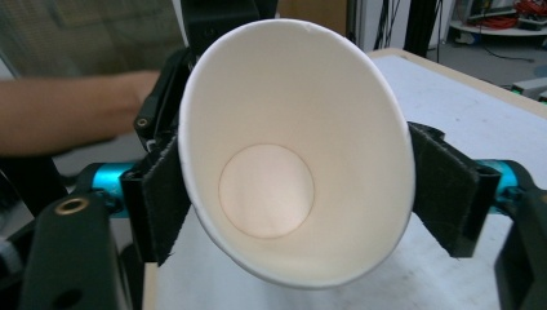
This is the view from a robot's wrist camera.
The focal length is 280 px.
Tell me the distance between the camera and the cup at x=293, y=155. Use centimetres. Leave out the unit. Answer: 14.8
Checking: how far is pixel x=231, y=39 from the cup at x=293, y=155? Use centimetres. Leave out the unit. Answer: 7.1
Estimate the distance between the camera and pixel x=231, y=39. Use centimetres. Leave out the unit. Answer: 9.3
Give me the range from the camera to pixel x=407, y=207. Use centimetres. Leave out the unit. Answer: 9.0
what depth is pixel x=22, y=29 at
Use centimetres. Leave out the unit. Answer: 152.5
